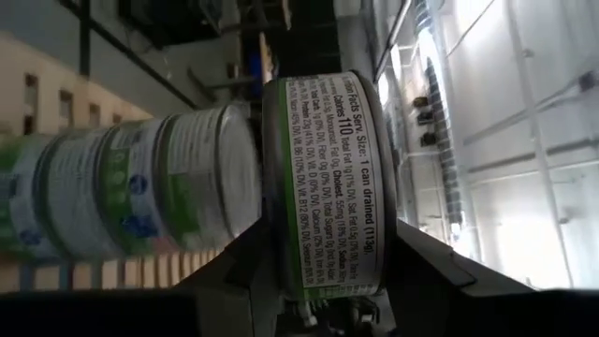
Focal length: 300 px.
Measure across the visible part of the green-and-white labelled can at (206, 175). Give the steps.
Actual span ≈ 7.4 cm
Opposite edges: (199, 111), (215, 246)
Apparent span = √((215 − 199)² + (246 − 111)²) = 136 px
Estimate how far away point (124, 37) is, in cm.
196.8
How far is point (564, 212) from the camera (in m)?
2.601
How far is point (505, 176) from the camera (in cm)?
333.9
